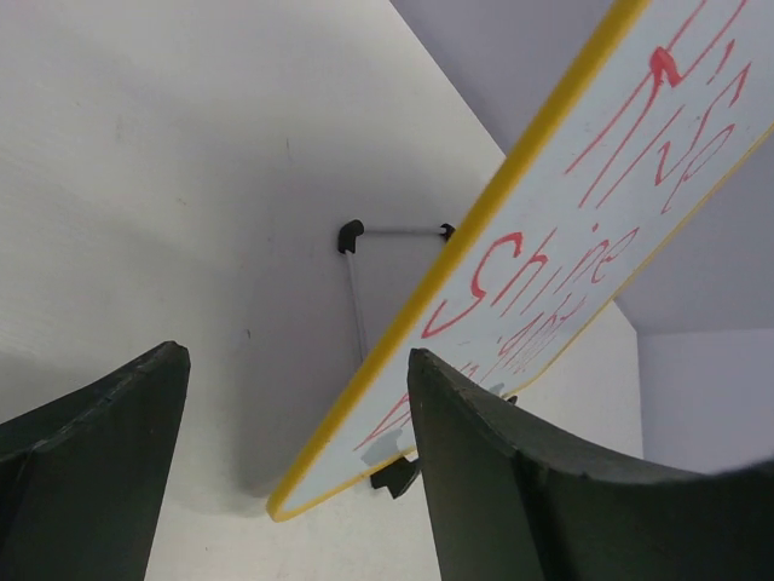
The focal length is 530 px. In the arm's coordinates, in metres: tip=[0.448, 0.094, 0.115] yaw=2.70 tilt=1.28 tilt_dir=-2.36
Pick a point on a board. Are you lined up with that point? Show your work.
Board: at (673, 96)
Spot straight below the gripper: (115, 374)
Gap right in the picture ≈ 0.100 m
Gap up in the picture ≈ 0.096 m
Picture right, in the arm's axes = (cos(yaw), sin(yaw)) = (cos(2.70), sin(2.70)) = (-0.904, 0.427)
Picture up, in the arm's axes = (-sin(yaw), cos(yaw)) = (-0.427, -0.904)
Move = gap right × picture right + gap up × picture up = 0.100 × (-0.904, 0.427) + 0.096 × (-0.427, -0.904) = (-0.131, -0.044) m
New position = tip + move = (0.448, 0.094) + (-0.131, -0.044) = (0.317, 0.050) m
Length of the move = √((-0.131)² + (-0.044)²) = 0.138 m
Lined up (within 0.02 m)? 0.138 ≥ 0.02, so no
